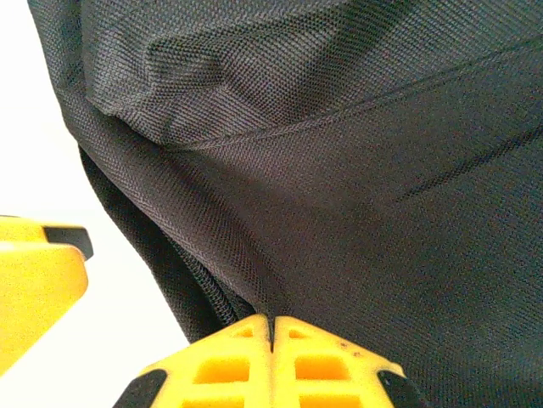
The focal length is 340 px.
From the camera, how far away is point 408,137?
0.124 meters

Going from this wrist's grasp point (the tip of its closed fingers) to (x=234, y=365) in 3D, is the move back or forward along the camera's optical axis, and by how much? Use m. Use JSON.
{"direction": "back", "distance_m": 0.022}

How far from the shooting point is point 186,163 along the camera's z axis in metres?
0.135

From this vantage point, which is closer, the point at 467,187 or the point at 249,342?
the point at 249,342

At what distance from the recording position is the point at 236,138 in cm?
13.1

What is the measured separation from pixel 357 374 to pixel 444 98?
0.100 meters

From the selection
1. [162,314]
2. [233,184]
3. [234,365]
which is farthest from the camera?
[162,314]

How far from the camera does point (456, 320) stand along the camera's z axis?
13.8 cm

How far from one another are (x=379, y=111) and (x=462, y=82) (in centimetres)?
3.0

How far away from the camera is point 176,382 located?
0.060 metres

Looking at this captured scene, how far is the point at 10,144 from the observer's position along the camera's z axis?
264 mm

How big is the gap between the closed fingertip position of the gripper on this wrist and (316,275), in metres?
0.054

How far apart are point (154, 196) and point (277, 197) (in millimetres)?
49

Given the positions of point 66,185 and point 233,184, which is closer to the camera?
point 233,184

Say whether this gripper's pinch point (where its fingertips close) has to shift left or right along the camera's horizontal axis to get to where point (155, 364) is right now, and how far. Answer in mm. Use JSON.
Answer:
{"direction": "left", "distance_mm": 24}

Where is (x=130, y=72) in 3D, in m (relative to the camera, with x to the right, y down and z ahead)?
(-0.050, -0.047, 0.117)

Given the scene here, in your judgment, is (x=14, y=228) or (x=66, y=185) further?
(x=66, y=185)

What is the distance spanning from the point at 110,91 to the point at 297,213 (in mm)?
86

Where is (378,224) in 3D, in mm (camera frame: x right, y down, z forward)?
(44, 7, 137)

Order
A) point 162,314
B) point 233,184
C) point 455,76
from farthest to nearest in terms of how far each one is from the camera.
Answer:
1. point 162,314
2. point 233,184
3. point 455,76

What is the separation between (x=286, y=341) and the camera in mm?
75

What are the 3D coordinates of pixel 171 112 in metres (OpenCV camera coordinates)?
(-0.037, -0.035, 0.124)

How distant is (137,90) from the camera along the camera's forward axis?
0.118 m

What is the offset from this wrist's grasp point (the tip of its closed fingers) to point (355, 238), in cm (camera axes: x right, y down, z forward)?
(3.5, -2.2, 4.7)

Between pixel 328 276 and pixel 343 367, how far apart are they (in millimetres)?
76

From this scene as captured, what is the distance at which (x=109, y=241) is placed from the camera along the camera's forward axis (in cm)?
24.6
